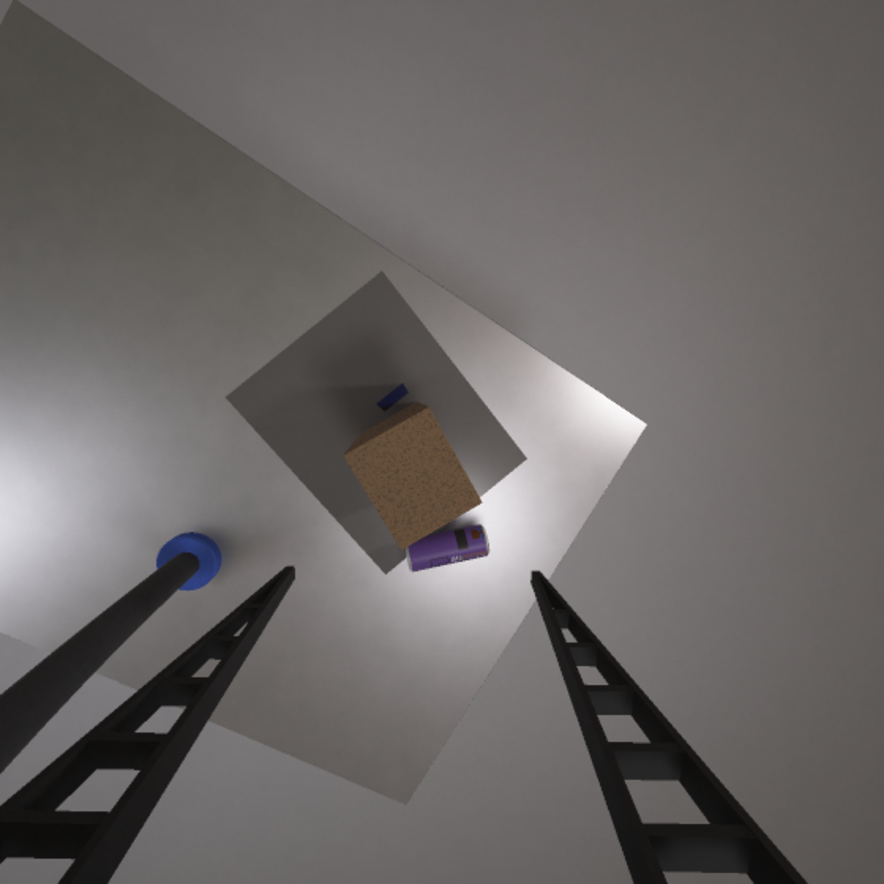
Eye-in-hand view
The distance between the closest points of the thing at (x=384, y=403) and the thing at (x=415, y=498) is 0.011 metres.
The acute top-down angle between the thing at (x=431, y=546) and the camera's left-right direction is 10 degrees.
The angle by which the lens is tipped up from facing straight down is 9 degrees.
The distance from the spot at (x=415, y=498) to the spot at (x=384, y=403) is 0.218 metres.
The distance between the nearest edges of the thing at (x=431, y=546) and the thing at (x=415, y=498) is 0.067 metres.
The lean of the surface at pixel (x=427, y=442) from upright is 90 degrees.
